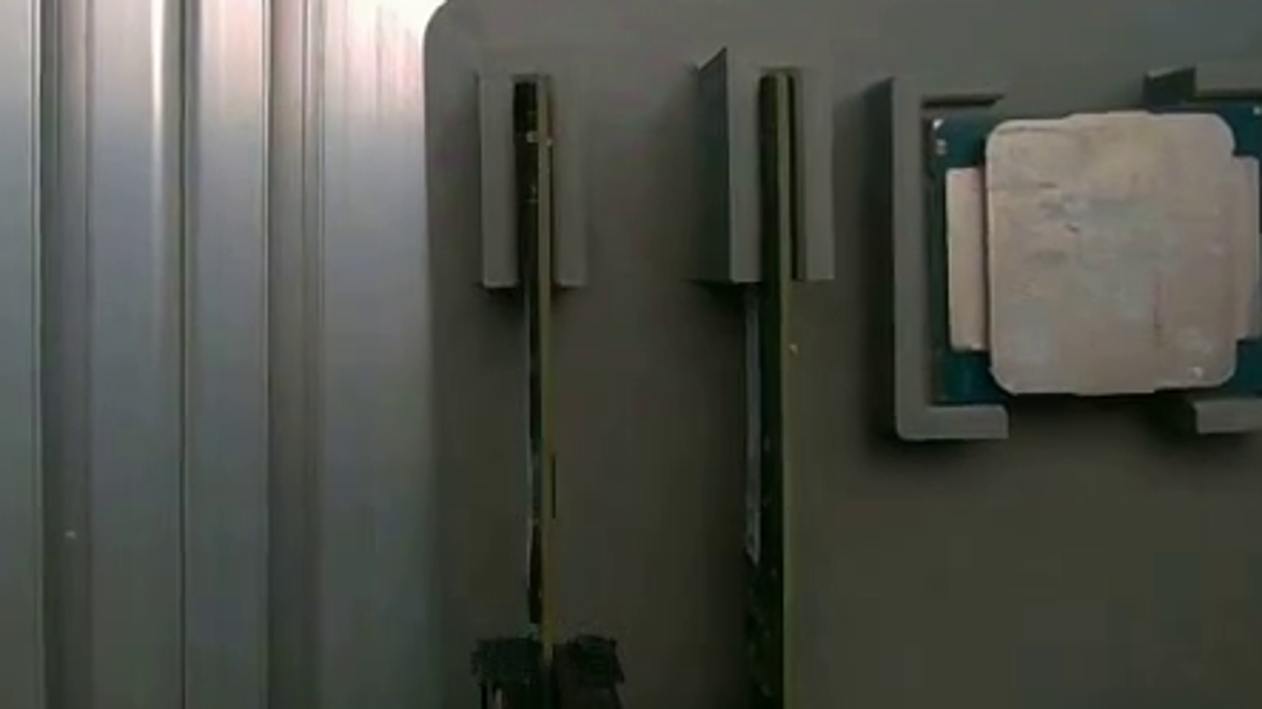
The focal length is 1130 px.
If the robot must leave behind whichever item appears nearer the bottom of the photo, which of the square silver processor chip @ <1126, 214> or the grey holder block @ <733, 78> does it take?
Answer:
the grey holder block
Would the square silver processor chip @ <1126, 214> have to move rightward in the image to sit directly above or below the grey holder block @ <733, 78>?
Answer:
no
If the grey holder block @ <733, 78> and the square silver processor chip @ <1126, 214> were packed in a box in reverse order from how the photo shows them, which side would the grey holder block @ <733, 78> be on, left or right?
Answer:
right
